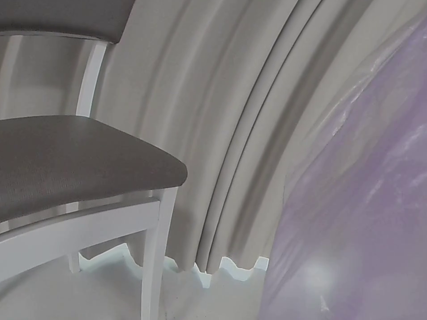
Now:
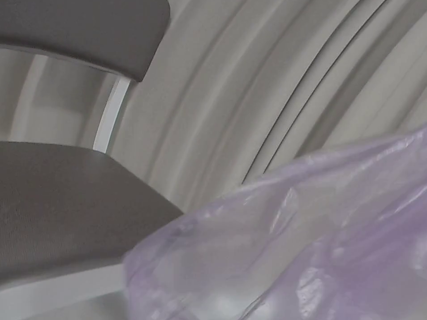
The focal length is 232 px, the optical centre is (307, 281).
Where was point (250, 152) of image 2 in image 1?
[240, 100]
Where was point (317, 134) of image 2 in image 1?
[310, 77]
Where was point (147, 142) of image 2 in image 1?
[132, 104]
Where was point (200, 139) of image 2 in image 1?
[186, 92]
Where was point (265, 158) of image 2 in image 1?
[256, 104]
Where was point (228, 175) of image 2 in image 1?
[218, 125]
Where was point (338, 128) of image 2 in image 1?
[332, 69]
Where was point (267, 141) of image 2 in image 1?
[257, 86]
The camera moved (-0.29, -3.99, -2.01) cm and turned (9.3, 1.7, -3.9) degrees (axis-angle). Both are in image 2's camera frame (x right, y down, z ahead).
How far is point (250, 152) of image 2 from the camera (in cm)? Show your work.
Match in image 1: (240, 100)
Lens distortion: too large to triangulate
Depth by eye ≈ 55.4 cm
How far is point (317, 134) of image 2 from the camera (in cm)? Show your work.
Match in image 1: (310, 77)
Lens distortion: too large to triangulate
Depth by eye ≈ 65.6 cm
